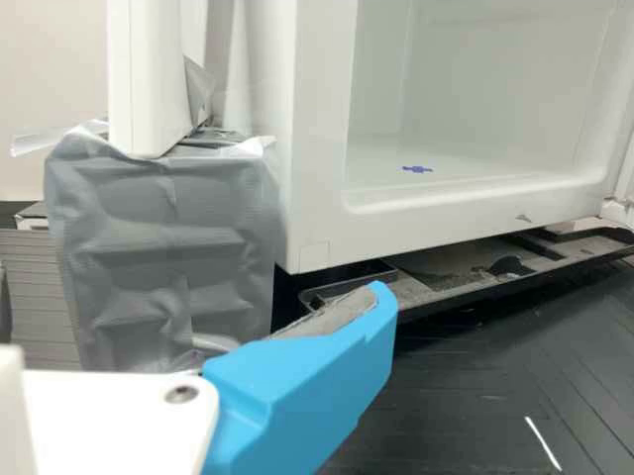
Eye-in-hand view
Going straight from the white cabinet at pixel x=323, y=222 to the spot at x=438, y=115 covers 33 centimeters.
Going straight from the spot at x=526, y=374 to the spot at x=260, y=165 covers 18 centimeters.
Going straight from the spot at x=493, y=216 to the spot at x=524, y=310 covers 7 centimeters.
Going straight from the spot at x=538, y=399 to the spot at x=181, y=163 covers 20 centimeters.
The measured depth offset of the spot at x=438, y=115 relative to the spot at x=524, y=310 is 21 centimeters.
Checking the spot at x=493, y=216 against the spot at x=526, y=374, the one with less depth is the spot at x=526, y=374.
